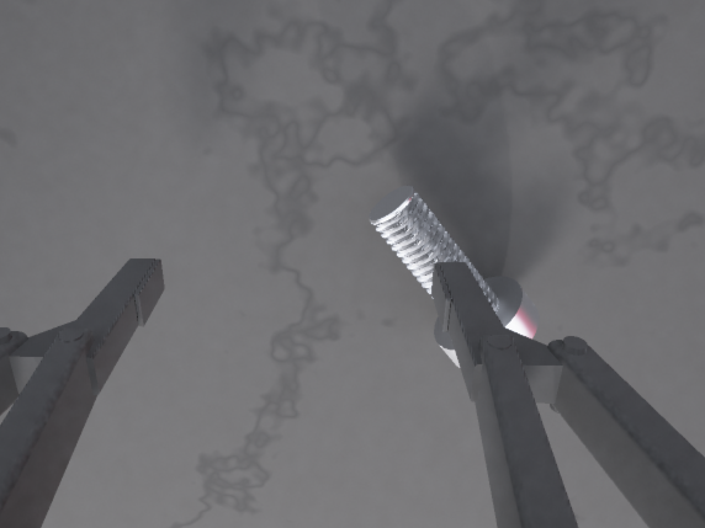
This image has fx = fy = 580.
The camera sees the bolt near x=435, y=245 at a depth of 6.3 inches.
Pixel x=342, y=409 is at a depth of 8.5 inches.
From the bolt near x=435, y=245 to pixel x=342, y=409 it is 3.4 inches.
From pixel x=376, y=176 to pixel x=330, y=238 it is 1.0 inches.
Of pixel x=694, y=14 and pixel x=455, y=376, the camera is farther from pixel x=455, y=376.
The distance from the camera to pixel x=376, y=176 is 6.9 inches.
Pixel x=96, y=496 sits 9.4 inches from the camera.
